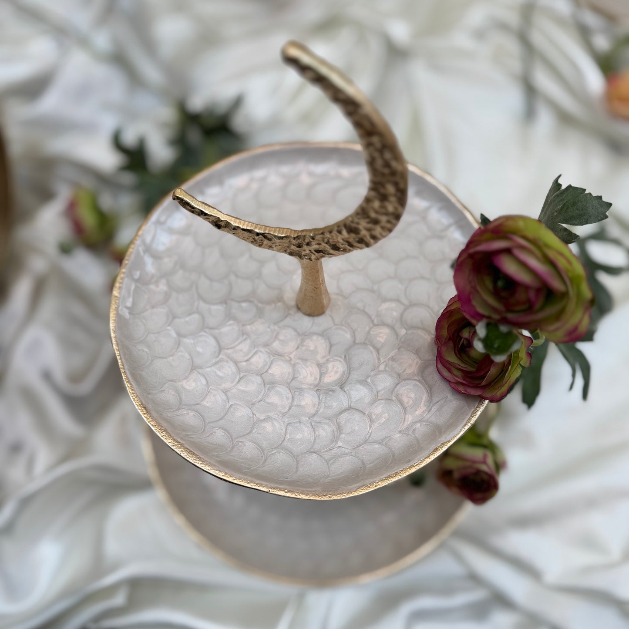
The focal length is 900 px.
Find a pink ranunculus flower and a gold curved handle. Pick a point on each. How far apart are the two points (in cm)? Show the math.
Pink ranunculus flower: at (523, 280), depth ≈ 41.2 cm
Gold curved handle: at (350, 226), depth ≈ 44.7 cm
Offset in the image plane ≈ 8.3 cm
Depth offset = 44.7 − 41.2 = 3.5 cm
Straight-line distance = √(offset in the image plane² + depth offset²) = √(8.3² + 3.5²) = 9.0 cm
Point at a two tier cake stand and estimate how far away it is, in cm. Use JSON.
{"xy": [299, 351], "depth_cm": 51.3}
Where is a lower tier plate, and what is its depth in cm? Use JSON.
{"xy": [305, 523], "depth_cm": 70.3}
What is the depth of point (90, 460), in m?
0.761
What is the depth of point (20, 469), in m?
0.795
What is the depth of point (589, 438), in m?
0.751
